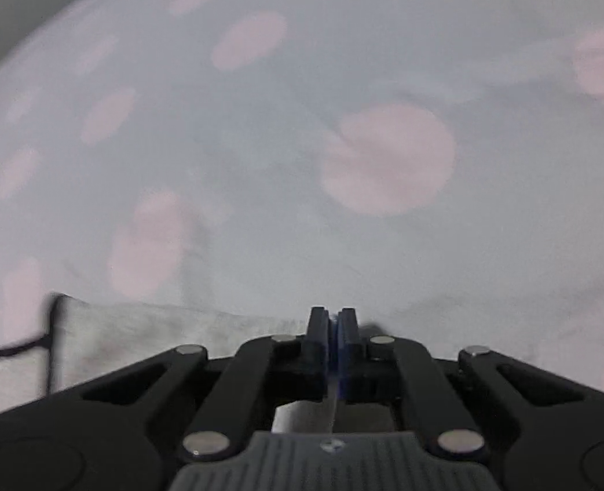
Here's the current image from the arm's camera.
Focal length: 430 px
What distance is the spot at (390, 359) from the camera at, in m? 0.097 meters.
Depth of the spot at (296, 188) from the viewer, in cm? 22.2 centimeters.
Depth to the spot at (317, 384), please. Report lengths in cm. 9.6 centimeters.
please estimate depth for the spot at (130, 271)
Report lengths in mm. 245 millimeters.
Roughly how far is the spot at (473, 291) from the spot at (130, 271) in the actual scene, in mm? 189 millimeters.
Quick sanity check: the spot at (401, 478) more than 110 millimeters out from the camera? No.
